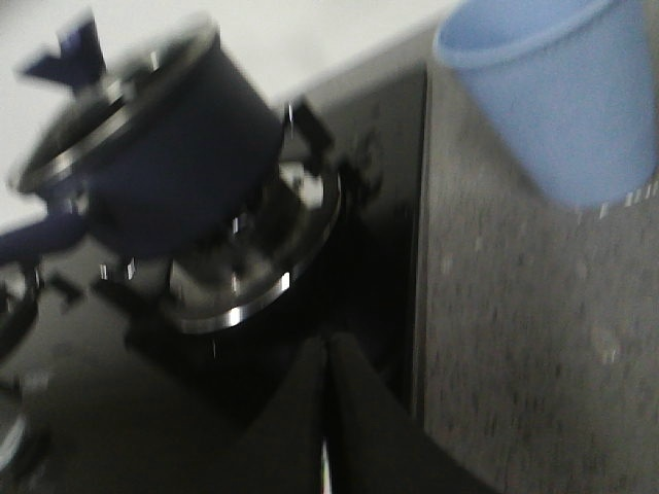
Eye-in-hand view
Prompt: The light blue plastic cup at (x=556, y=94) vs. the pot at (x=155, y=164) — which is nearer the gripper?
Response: the light blue plastic cup

